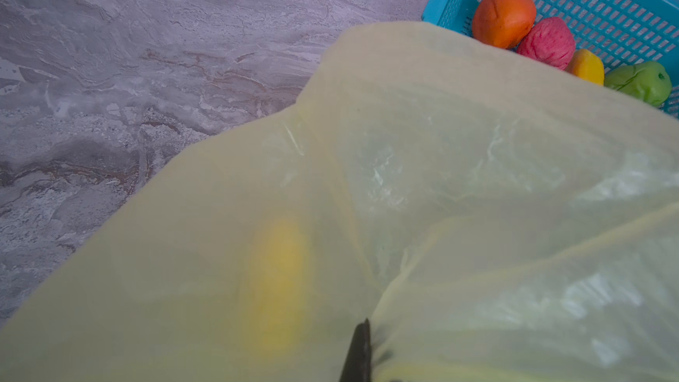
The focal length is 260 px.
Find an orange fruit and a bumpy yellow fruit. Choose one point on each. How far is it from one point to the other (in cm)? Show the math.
Orange fruit: pixel (505, 11), depth ≈ 32.8 cm
Bumpy yellow fruit: pixel (586, 65), depth ≈ 34.8 cm
Offset across the image ≈ 12.9 cm
Depth offset = 34.8 - 32.8 = 2.0 cm
Distance = √(offset across the image² + depth offset²) = √(12.9² + 2.0²) = 13.1 cm
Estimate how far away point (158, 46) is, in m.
0.309
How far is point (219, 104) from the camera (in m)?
0.306
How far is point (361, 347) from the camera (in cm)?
7.9
